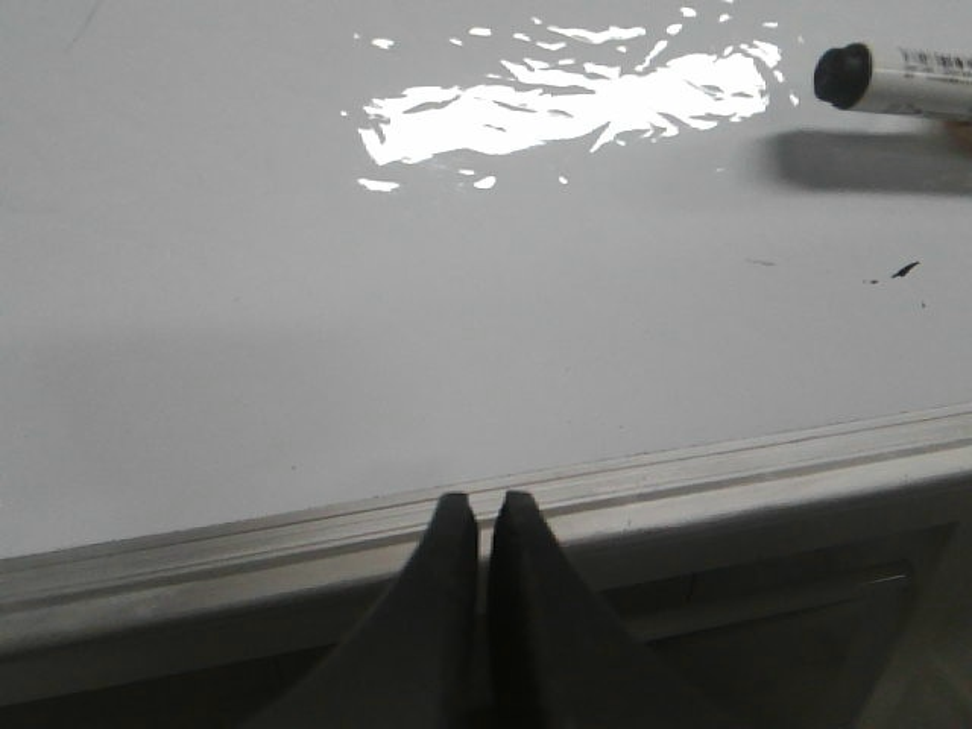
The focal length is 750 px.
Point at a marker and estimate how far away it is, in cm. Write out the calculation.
Position in the image: (896, 79)
Opposite edges: (890, 113), (898, 50)
Size in pixels = sqrt((898 - 890)**2 + (113 - 50)**2) = 64 px
Real size ~ 1.6 cm
Depth = focal length * real size / size in pixels = 750 * 1.6 / 64 = 18.8 cm
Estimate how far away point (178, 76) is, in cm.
19.8
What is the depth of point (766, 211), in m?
0.212
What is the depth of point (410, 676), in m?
0.068
